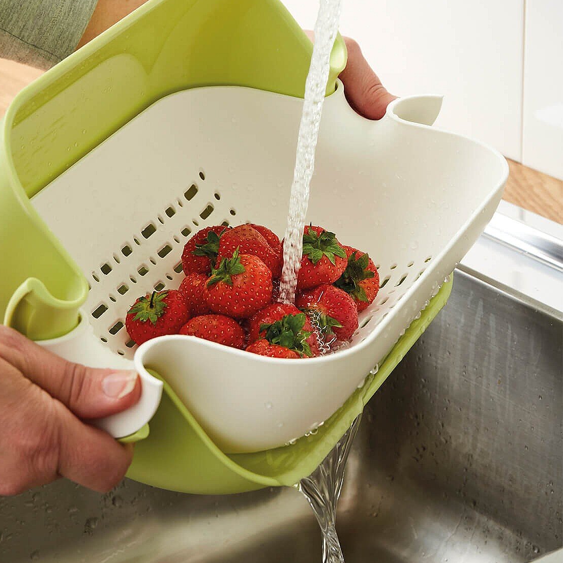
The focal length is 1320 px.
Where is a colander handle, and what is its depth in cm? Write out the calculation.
Pixel: (88, 356)
Edges: (16, 290), (149, 420)
Size in pixels = sqrt((149 - 16)**2 + (420 - 290)**2) = 186 px
Actual size ~ 8.0 cm
Distance from the camera = focal length * actual size / size in pixels = 1320 * 8.0 / 186 = 56.8 cm
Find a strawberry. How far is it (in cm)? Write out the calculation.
Pixel: (288, 330)
Edges: (255, 315), (319, 345)
Size in pixels = sqrt((319 - 255)**2 + (345 - 315)**2) = 71 px
Actual size ~ 3.6 cm
Distance from the camera = focal length * actual size / size in pixels = 1320 * 3.6 / 71 = 66.9 cm
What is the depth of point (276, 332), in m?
0.666
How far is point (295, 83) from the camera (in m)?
0.755
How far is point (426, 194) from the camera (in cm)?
72.8
